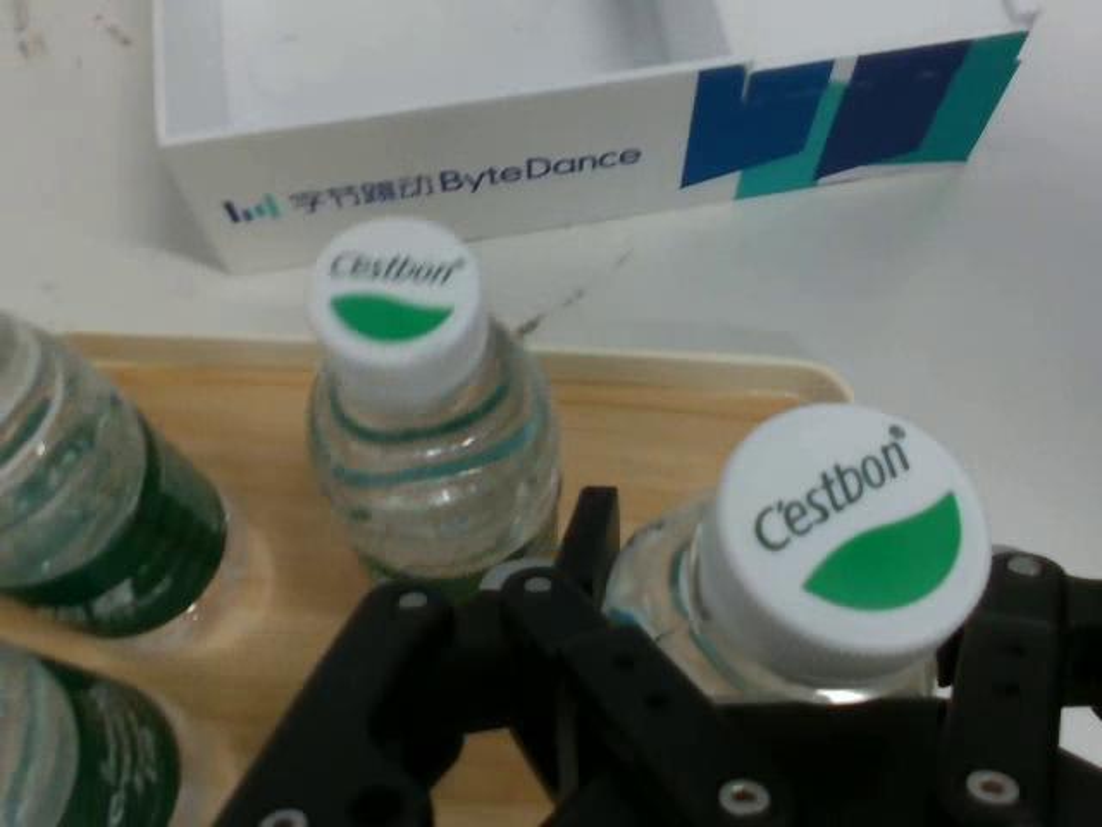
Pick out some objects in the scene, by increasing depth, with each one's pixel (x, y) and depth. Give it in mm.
- white cardboard box: [284, 126], 339 mm
- wooden tray: [660, 429], 377 mm

